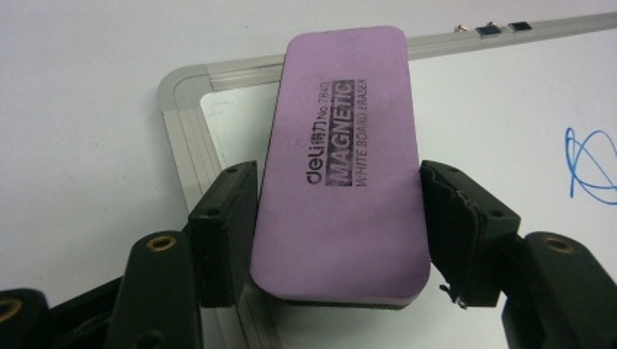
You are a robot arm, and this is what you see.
Since the purple magnetic eraser won't move, the whiteboard near (512,102) must go to the left in the image to meet it.
Pushing the whiteboard near (512,102) to the purple magnetic eraser moves it, in depth from the camera, closer
The answer for where the scribble is vertically in the image relative to the purple magnetic eraser is up.
